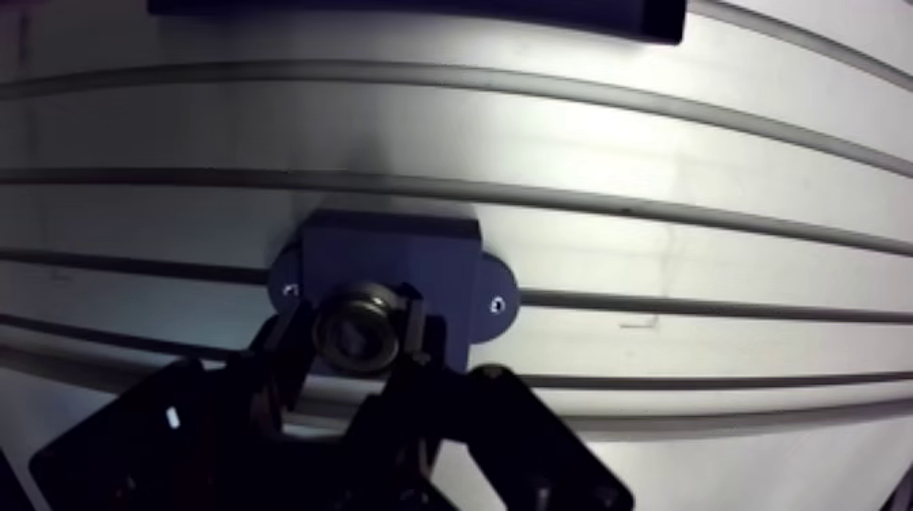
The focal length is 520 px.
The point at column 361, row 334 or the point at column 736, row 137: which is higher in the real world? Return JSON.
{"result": "point at column 361, row 334"}

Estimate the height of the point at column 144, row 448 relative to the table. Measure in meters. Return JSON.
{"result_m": 0.150}

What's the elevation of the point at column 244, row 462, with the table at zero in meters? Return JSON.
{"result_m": 0.155}

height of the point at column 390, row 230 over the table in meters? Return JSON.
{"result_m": 0.021}

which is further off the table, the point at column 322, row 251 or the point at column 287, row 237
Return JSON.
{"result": "point at column 322, row 251"}

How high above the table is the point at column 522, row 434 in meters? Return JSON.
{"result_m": 0.141}

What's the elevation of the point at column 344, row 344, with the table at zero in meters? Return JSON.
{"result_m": 0.072}

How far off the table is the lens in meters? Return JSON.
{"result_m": 0.221}

